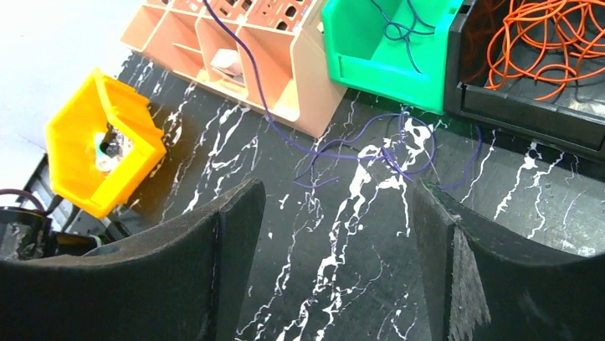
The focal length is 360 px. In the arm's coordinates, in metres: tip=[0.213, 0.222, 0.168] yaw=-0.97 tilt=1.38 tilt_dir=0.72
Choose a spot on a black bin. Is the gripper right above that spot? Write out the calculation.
Black bin: at (589, 122)
Where the gripper would land: (444, 249)
Error right in the picture ≈ 0.108 m
Error up in the picture ≈ 0.055 m
Picture right, in the arm's axes = (cos(yaw), sin(yaw)) = (cos(-0.97), sin(-0.97)) = (0.565, -0.825)
Picture up, in the arm's axes = (-sin(yaw), cos(yaw)) = (0.825, 0.565)
Move = error right × picture right + error up × picture up = 0.108 × (0.565, -0.825) + 0.055 × (0.825, 0.565) = (0.106, -0.058) m
New position = tip + move = (0.213, 0.222) + (0.106, -0.058) = (0.319, 0.164) m
Length of the move = √(0.106² + (-0.058)²) = 0.121 m
Lined up (within 0.02 m)? 0.121 ≥ 0.02, so no
